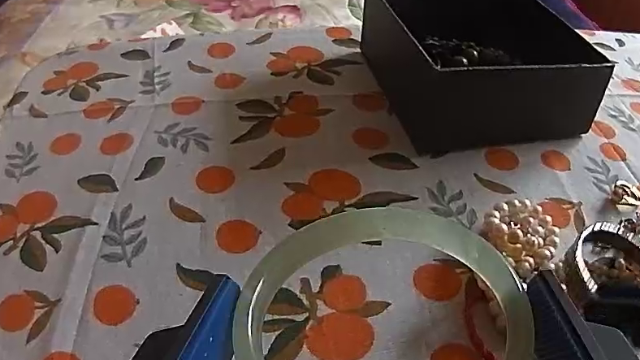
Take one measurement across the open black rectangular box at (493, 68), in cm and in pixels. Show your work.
Actual size ≈ 15.9 cm
Opposite edges: (368, 66), (613, 71)
Size in pixels = sqrt((613 - 368)^2 + (71 - 66)^2) = 245 px
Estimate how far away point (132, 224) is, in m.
0.22
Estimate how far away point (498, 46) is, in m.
0.39
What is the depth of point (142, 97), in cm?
29.6
